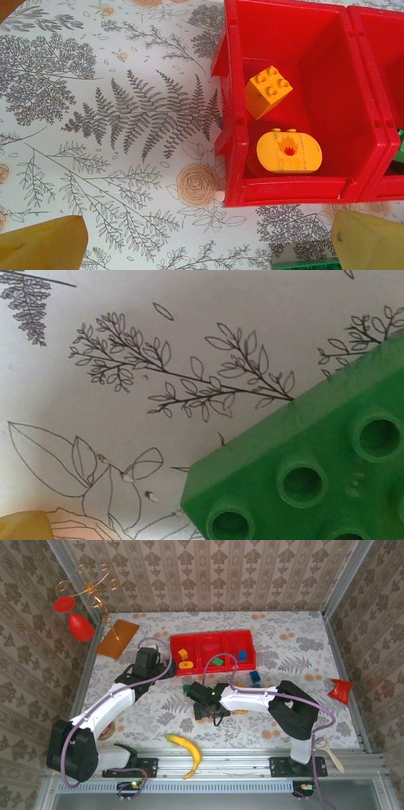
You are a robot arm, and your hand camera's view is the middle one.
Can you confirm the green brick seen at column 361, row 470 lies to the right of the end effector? Yes
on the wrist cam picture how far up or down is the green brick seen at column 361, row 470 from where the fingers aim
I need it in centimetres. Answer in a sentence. Viewed through the wrist-mounted camera, the green brick seen at column 361, row 470 is displaced vertically from the gripper's boresight by 2.5 cm up.
